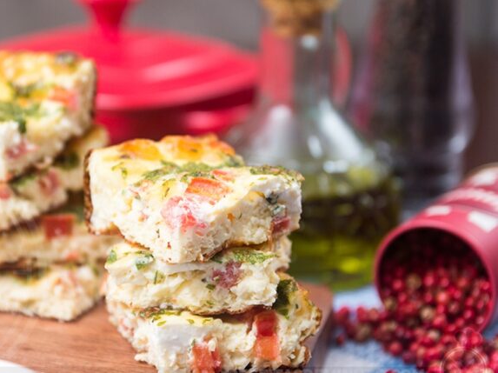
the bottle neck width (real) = 31 millimetres.
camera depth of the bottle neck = 549 millimetres.
